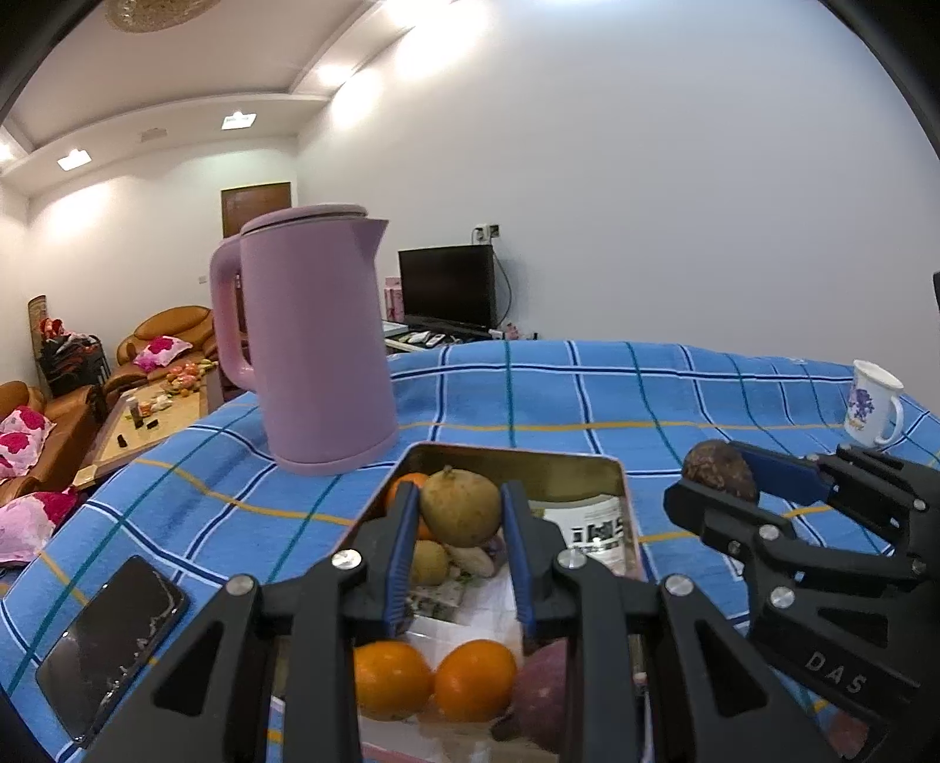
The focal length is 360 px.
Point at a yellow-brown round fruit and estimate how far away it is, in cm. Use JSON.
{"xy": [462, 509], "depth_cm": 11.0}
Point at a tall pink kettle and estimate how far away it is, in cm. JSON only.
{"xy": [318, 369], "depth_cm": 27.8}
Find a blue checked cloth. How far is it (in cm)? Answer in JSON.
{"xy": [207, 507], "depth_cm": 23.7}
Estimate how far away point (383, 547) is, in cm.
8.6
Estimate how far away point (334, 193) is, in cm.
287.5
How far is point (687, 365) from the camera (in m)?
0.388
